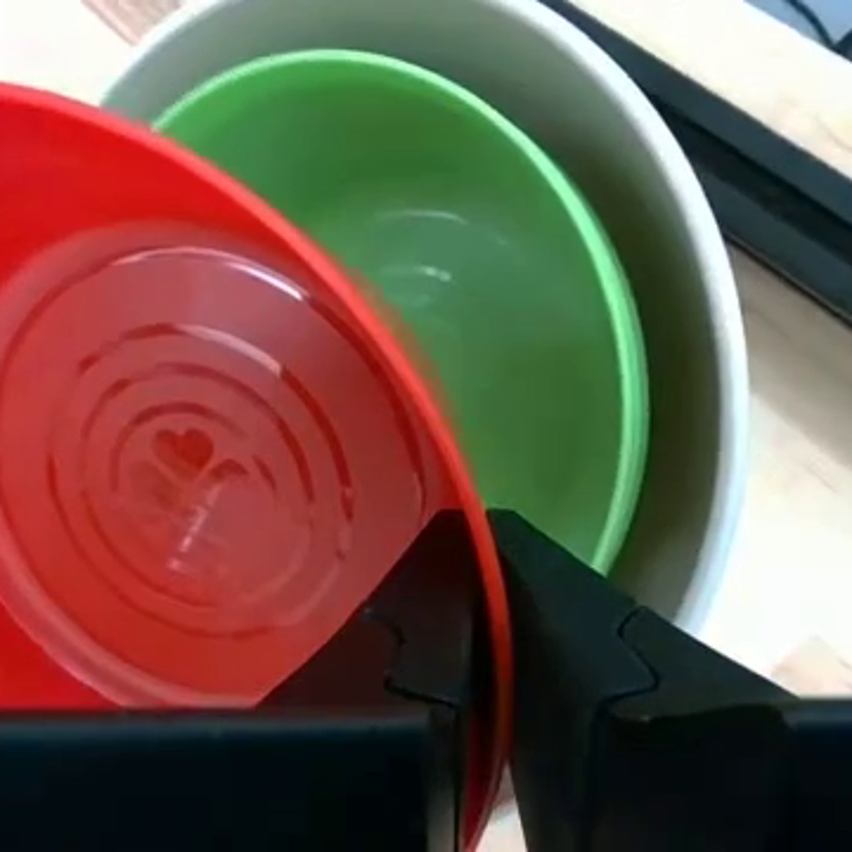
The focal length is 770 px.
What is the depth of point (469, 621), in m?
0.073
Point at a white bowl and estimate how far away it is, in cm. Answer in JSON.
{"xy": [502, 46], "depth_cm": 11.6}
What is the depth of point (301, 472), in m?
0.131
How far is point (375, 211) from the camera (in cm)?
15.6
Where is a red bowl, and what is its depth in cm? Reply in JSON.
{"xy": [67, 462], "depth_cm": 13.8}
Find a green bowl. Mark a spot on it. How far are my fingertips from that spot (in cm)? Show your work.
Where the fingertips would meet: pixel (495, 557), depth ≈ 10.9 cm
Green bowl: pixel (360, 140), depth ≈ 14.3 cm
Forward = object depth - fingertip depth = 14.3 - 10.9 = 3.4 cm
Right of the fingertips ≈ -2.2 cm
Down from the fingertips ≈ -7.1 cm
Distance = √(forward² + right² + down²) = √(3.4² + (-2.2)² + (-7.1)²) = 8.2 cm
